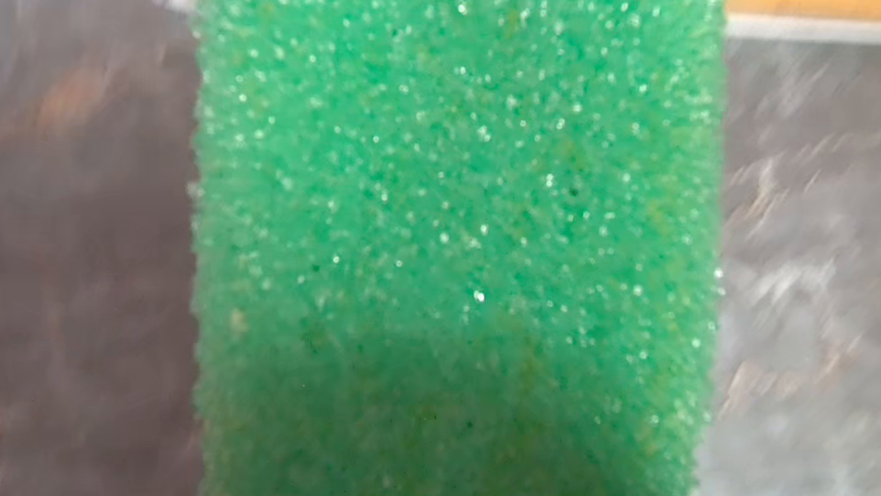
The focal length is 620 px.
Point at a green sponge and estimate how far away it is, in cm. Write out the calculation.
Pixel: (466, 76)
Edges: (196, 290), (712, 306)
Size in the image = sqrt((712 - 196)^2 + (306 - 290)^2) = 516 px
Physical size ≈ 6.5 cm
Distance = focal length * physical size / size in the image = 620 * 6.5 / 516 = 7.8 cm
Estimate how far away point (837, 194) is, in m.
0.19
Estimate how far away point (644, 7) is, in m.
0.08
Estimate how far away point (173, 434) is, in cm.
14.7
